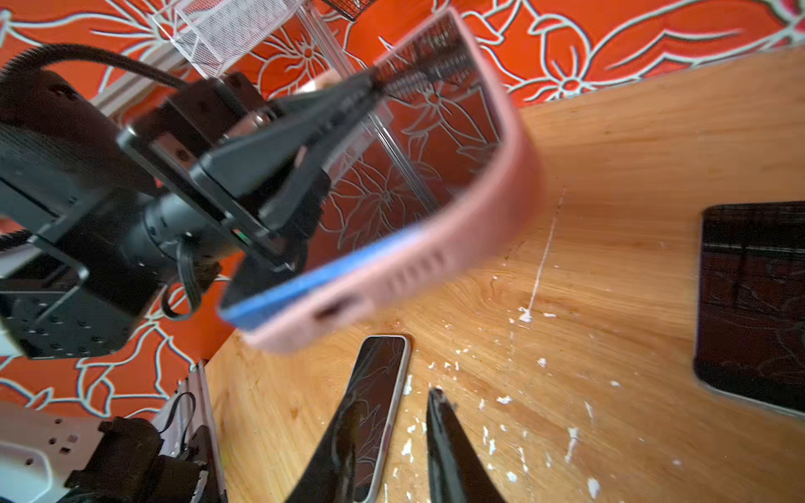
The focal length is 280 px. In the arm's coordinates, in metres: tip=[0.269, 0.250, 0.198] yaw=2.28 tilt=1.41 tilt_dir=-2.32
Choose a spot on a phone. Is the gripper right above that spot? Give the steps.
Phone: at (381, 364)
Where the gripper would land: (390, 404)
Offset right in the image ≈ -0.125 m
Offset up in the image ≈ 0.134 m
Image right, in the arm's axes = (cos(yaw), sin(yaw)) = (cos(2.28), sin(2.28)) = (-0.651, 0.759)
Image up, in the arm's axes = (-sin(yaw), cos(yaw)) = (-0.759, -0.651)
Move = offset right * image right + offset up * image up = -0.125 * (-0.651, 0.759) + 0.134 * (-0.759, -0.651) = (-0.020, -0.182) m
Goal = tip + move = (0.269, 0.250) + (-0.020, -0.182) = (0.249, 0.068) m
Distance to move = sqrt((-0.020)^2 + (-0.182)^2) = 0.183 m
Lined up (within 0.02 m)? 0.183 >= 0.02, so no
